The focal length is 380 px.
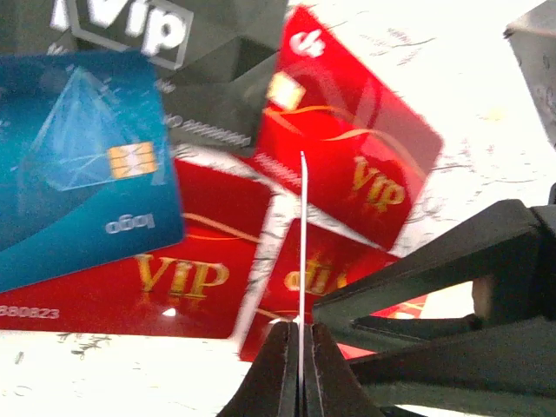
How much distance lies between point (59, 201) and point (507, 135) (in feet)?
0.620

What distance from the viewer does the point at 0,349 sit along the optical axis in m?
0.098

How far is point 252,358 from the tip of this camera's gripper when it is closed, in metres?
0.045

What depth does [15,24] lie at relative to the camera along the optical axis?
8.7 cm

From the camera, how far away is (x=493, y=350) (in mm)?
82

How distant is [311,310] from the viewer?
14.1cm

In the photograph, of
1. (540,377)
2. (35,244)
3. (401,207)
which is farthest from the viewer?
(401,207)

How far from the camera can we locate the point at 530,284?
0.113 metres

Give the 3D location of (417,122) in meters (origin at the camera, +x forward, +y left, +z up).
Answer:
(0.149, -0.056, 0.035)

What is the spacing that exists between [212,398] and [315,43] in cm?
12.4

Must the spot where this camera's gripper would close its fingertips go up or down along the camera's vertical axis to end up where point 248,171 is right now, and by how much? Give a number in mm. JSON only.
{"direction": "up", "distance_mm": 46}

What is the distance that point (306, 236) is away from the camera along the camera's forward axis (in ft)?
0.439

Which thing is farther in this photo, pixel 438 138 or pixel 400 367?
pixel 438 138

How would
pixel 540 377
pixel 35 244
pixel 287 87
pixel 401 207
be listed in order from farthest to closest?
pixel 401 207, pixel 287 87, pixel 35 244, pixel 540 377

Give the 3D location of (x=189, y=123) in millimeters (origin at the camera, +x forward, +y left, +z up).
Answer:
(109, 25, 24)

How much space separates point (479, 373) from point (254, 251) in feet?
0.238

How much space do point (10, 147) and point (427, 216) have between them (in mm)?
148

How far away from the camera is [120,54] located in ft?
0.318

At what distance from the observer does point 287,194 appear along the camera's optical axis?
12.7 cm

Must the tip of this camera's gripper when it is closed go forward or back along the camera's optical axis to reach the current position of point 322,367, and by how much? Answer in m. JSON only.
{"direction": "back", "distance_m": 0.027}

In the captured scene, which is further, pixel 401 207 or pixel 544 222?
pixel 401 207

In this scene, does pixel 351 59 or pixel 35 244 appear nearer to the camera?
pixel 35 244

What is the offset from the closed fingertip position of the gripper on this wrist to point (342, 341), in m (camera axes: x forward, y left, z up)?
(0.042, -0.018, -0.015)

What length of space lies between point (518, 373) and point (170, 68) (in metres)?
0.111

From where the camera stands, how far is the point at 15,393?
0.102m

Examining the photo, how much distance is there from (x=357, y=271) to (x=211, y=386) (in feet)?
0.222

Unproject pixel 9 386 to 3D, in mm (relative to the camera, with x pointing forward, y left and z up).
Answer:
(101, 70, -46)
